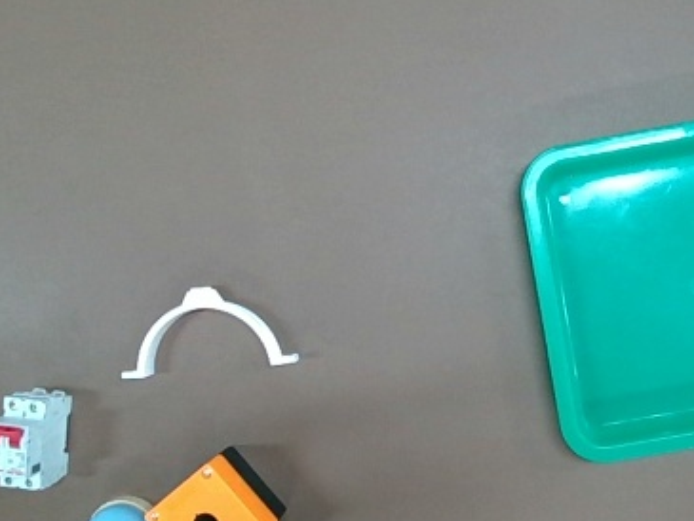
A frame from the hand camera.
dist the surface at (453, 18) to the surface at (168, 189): 28.2 centimeters
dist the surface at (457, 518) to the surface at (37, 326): 40.8 centimeters
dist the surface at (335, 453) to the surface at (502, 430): 14.8 centimeters
